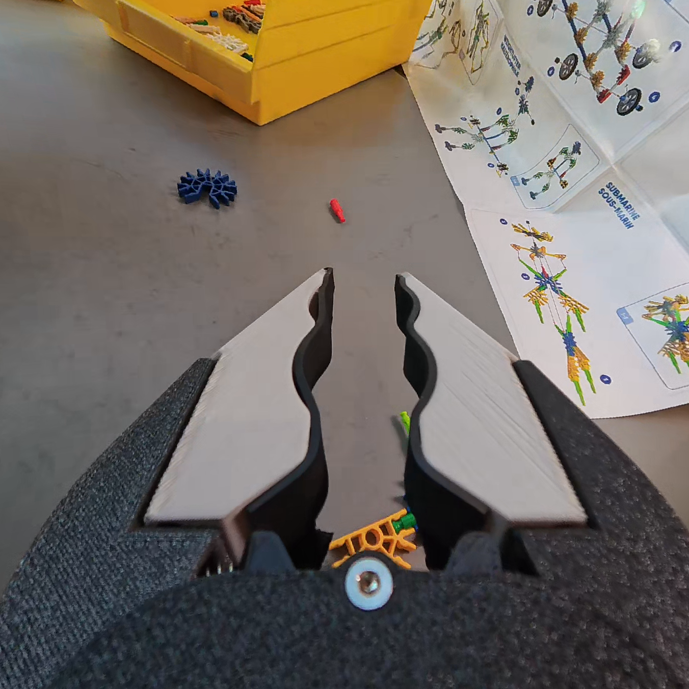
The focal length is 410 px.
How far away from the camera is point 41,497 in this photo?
0.17m

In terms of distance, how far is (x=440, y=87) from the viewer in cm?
44.5

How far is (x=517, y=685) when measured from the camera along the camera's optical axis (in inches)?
1.76

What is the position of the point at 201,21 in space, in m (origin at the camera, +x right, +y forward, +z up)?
(-0.147, 0.424, 0.341)

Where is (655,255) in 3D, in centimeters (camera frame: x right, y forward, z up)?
(22.5, 27.7, 6.4)

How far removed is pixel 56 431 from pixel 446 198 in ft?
0.99

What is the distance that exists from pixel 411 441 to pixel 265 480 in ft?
0.09

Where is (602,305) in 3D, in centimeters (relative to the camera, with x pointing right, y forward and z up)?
(18.7, 28.1, 2.9)

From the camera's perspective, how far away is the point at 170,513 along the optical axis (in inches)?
2.65

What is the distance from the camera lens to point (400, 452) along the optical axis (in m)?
0.20

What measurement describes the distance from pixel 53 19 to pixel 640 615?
565mm

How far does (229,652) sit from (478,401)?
5.8cm

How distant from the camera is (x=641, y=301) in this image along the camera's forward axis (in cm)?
26.9

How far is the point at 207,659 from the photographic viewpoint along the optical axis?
4.9cm

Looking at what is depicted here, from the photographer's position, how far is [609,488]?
6.6 centimetres

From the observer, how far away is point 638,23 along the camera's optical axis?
265 millimetres
